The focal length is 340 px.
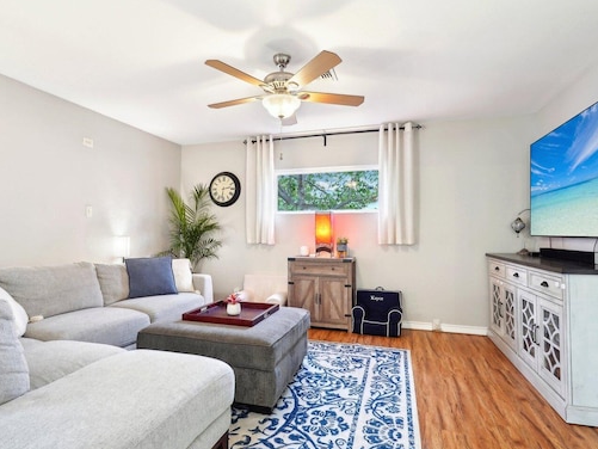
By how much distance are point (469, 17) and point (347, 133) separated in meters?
2.37

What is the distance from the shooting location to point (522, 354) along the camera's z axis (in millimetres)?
2900

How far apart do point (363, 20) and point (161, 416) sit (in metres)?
2.39

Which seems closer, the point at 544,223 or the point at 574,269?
the point at 574,269

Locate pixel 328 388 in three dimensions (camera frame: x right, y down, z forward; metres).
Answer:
(0.22, 1.24, 2.53)

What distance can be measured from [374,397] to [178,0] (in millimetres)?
2842

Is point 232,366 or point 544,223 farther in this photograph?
point 544,223

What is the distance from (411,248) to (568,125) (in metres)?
1.95

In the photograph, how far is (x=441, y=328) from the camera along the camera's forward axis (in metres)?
4.15

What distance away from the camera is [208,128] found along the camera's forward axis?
4.35 meters

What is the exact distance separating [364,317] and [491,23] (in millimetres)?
2969

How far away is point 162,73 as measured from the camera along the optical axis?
282 cm

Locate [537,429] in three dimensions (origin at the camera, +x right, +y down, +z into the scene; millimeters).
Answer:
(1433, 1237, 2088)

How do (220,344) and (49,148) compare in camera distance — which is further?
(49,148)

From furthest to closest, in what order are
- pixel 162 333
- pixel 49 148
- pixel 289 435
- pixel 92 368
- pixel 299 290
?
pixel 299 290 → pixel 49 148 → pixel 162 333 → pixel 289 435 → pixel 92 368

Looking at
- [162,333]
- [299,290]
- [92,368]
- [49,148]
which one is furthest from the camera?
[299,290]

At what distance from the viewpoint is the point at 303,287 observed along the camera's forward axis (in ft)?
13.9

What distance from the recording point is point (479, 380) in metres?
2.77

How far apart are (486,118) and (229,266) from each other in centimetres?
379

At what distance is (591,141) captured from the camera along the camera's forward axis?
8.57 ft

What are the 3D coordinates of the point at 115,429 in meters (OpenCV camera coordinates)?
(-0.61, 0.67, 1.07)

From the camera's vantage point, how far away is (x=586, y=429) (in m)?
2.10

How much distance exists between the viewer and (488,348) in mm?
3560
